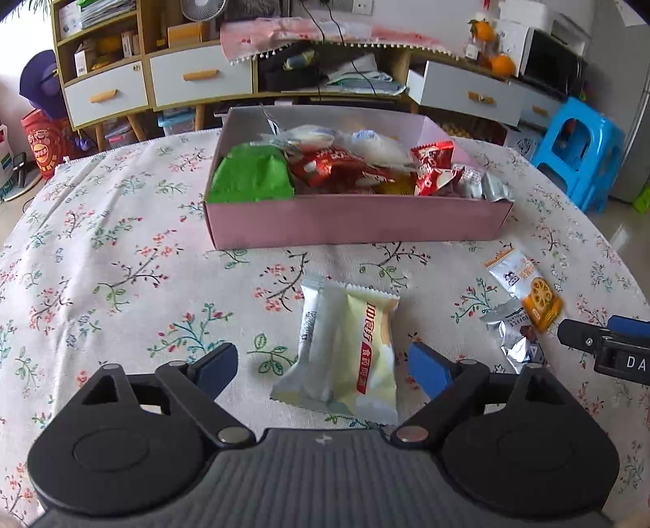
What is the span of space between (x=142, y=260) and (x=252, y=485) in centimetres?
20.5

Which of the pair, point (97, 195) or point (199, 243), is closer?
point (199, 243)

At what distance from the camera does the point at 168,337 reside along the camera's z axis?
0.161 meters

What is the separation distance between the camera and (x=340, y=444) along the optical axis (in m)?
0.057

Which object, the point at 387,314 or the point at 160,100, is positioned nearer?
the point at 387,314

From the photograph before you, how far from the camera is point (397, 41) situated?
30.69 inches

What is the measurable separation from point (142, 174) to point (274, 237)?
197 mm

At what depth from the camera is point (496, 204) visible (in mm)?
211

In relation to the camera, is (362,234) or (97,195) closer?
(362,234)

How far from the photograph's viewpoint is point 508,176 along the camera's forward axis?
0.343 meters

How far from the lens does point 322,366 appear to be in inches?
5.53

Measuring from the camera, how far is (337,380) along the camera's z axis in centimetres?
14.0

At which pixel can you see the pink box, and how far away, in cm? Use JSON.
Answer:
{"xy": [358, 221], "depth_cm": 20.8}

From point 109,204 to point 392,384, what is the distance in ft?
0.961

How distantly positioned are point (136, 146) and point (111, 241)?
203mm

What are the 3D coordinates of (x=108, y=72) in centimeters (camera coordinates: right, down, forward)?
(-73.1, -69.6, 65.7)

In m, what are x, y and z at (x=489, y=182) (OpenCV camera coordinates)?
(0.135, -0.076, 0.210)

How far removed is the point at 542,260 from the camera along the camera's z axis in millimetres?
234
